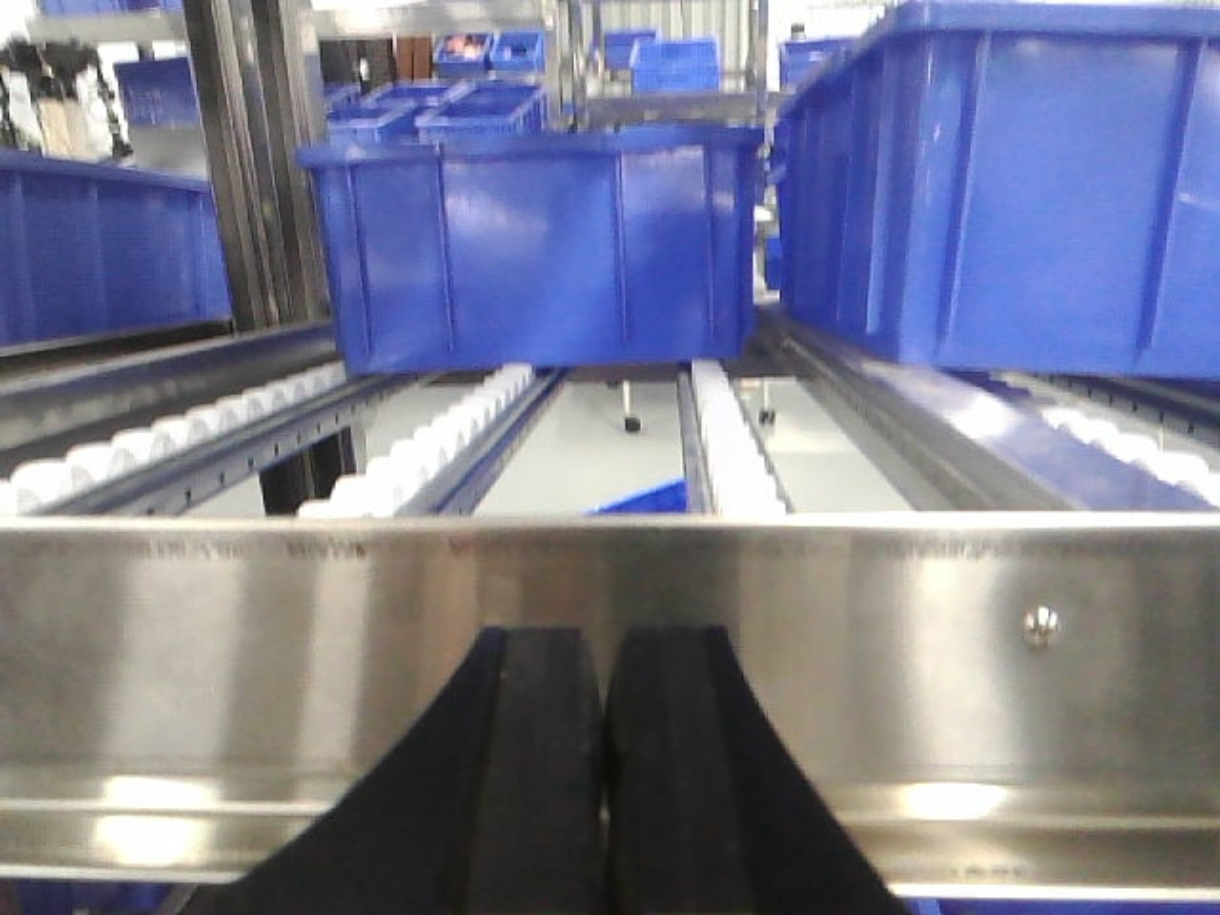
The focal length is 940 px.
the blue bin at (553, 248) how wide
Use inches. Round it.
7 in
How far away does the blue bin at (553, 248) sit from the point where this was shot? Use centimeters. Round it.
69 cm
